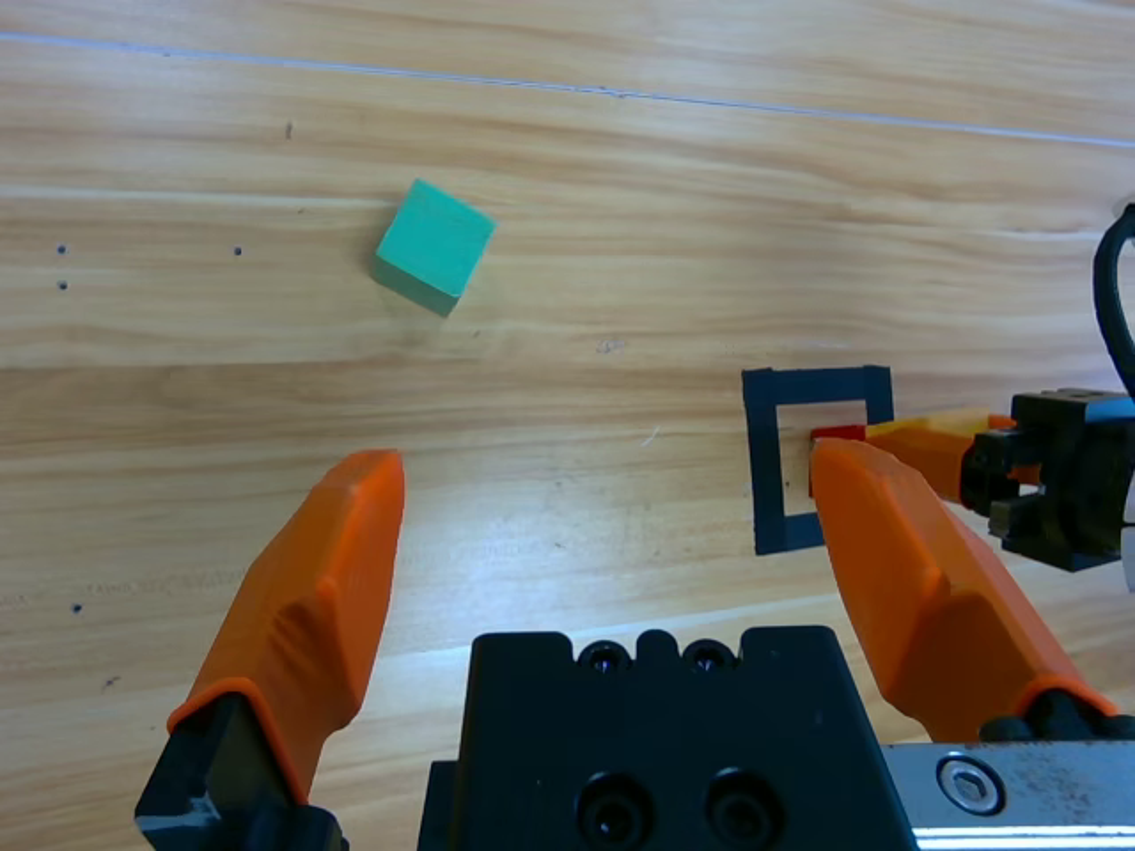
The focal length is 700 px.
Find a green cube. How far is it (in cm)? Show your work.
Location: (431, 249)
Opposite edges: (405, 297), (458, 200)
Size in pixels = √((458 − 405)² + (297 − 200)²) = 111 px
Real size ≈ 5.1 cm
Depth = focal length × real size / size in pixels = 700 × 5.1 / 111 = 32.2 cm
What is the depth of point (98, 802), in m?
0.29
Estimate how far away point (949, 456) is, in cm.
30.9
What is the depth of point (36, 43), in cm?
29.9
